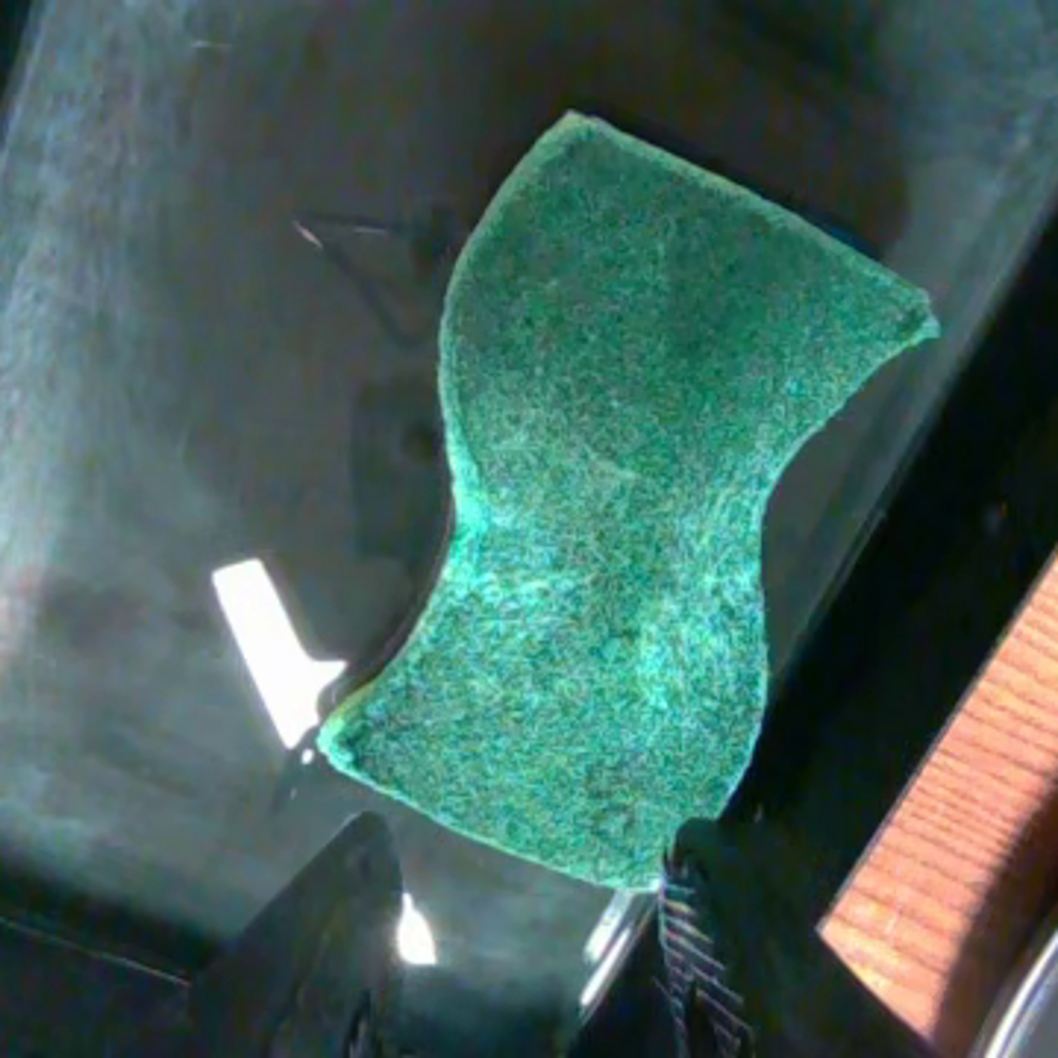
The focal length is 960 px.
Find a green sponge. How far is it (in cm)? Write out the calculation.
Pixel: (665, 324)
Edges: (463, 829), (743, 191)
Span in the image = sqrt((743 - 463)**2 + (829 - 191)**2) = 697 px
True span ~ 11.1 cm
Distance = focal length * true span / span in the image = 960 * 11.1 / 697 = 15.3 cm
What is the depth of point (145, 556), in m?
0.18
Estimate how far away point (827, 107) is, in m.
0.16
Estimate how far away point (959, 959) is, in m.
0.22
